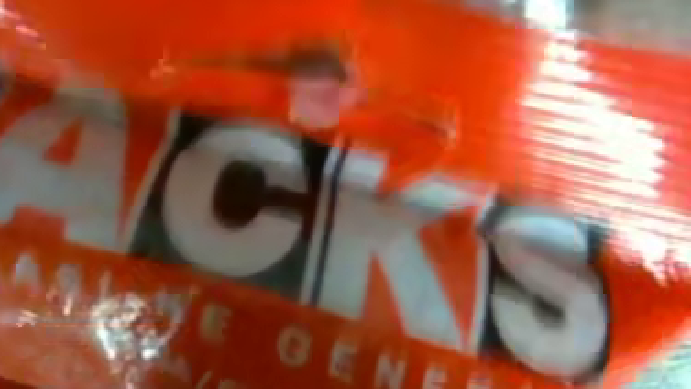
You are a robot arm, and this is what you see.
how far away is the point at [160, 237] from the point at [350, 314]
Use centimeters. Roughly 2.6cm.
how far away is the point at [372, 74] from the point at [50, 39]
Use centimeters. Roughly 4.3cm.
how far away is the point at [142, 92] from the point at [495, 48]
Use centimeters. Roughly 4.7cm.
